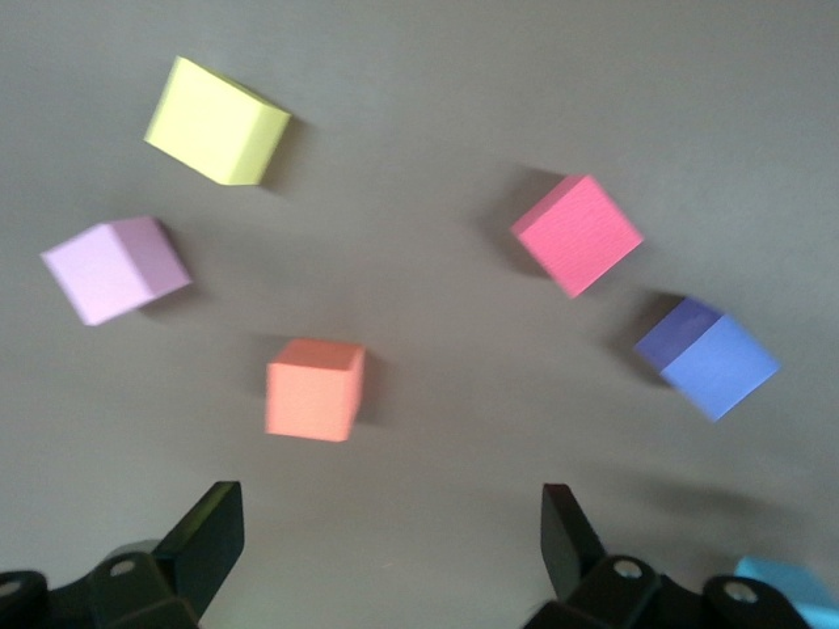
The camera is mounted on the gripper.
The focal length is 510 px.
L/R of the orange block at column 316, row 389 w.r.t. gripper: left
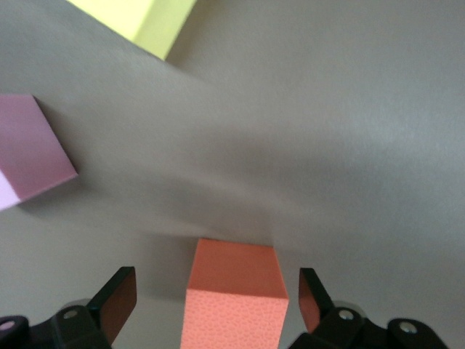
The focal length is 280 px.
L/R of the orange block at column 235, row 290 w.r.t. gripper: right
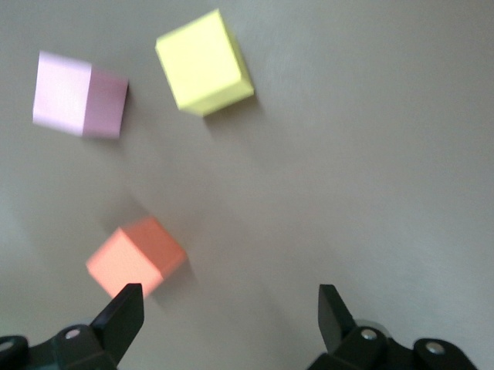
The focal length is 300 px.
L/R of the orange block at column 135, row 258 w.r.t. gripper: left
